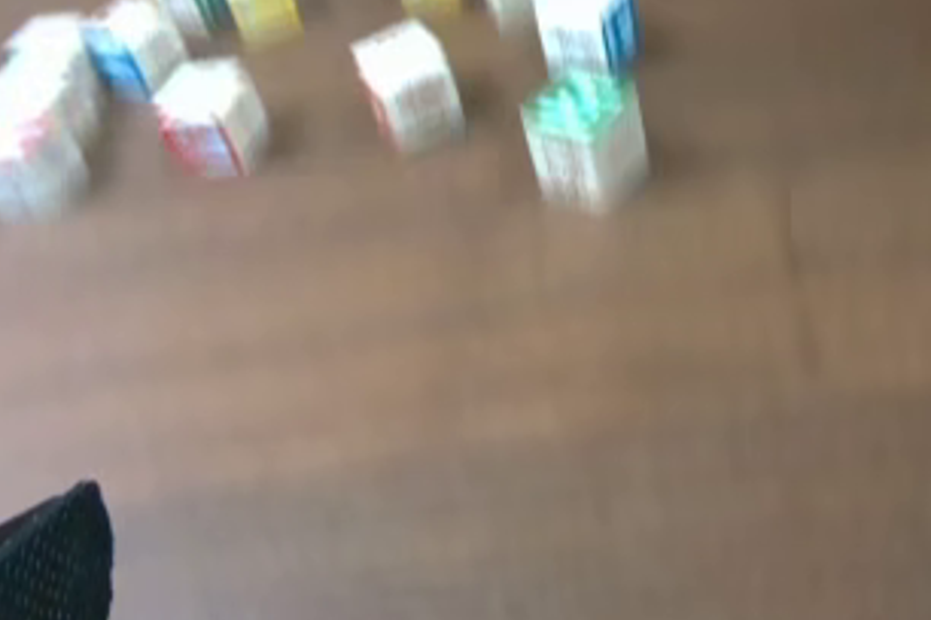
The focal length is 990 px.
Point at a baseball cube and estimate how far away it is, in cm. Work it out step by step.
Position in the image: (397, 56)
Edge pixels: (388, 28), (433, 144)
Size in the image = sqrt((433 - 388)^2 + (144 - 28)^2) = 124 px
Real size ≈ 5.1 cm
Depth = focal length * real size / size in the image = 990 * 5.1 / 124 = 40.7 cm
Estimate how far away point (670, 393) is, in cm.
27.5
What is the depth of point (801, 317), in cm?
28.8
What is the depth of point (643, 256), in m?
0.32
